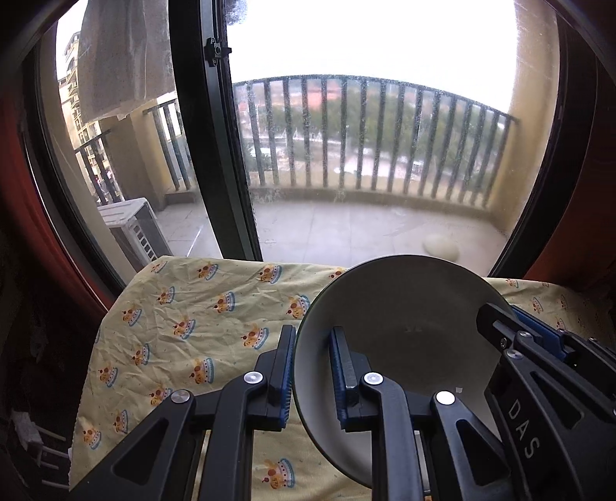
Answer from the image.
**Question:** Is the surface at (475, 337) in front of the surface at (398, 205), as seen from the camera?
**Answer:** Yes.

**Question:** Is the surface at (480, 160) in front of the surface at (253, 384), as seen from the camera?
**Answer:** No.

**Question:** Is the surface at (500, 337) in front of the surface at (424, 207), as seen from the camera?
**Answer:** Yes.

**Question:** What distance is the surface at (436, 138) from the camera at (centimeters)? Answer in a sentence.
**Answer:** Looking through the camera, the surface at (436, 138) is about 40.2 cm away.

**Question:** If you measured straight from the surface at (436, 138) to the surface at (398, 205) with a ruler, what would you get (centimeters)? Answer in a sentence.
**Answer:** The direct distance between the surface at (436, 138) and the surface at (398, 205) works out to 18.4 cm.

